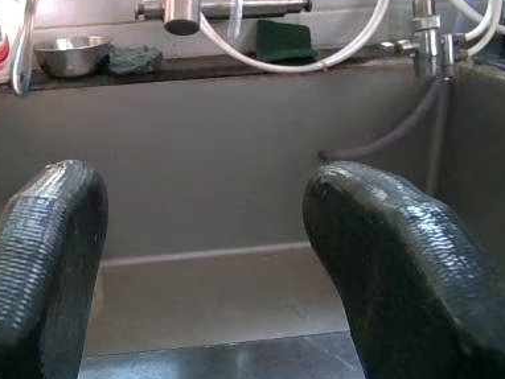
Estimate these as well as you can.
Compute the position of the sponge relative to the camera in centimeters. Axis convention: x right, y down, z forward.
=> (12.1, -11.8, 59.2)
